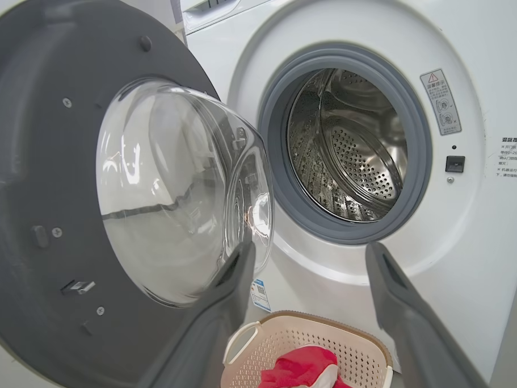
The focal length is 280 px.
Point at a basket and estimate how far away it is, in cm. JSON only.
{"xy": [288, 330], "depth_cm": 59.1}
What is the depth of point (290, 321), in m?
0.585
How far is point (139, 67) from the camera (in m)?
0.280
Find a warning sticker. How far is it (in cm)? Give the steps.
Pixel: (434, 78)
Opposite edges: (430, 71), (453, 132)
Size in pixels = sqrt((453 - 430)^2 + (132 - 71)^2) = 65 px
Actual size: about 8.0 cm
Depth = focal length * actual size / size in pixels = 280 * 8.0 / 65 = 34.5 cm
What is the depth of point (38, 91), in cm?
19.0
